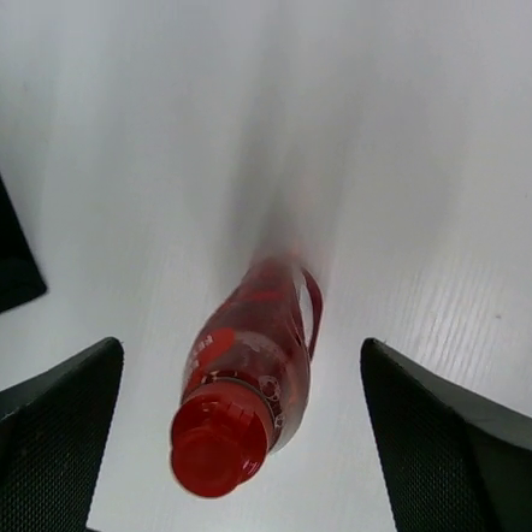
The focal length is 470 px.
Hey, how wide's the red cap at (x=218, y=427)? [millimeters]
27 mm

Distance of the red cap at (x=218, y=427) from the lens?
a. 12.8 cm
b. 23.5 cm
a

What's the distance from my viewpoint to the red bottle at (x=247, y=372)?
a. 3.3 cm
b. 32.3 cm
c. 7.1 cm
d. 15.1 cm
d

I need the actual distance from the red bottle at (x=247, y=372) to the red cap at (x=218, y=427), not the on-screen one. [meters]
0.026 m

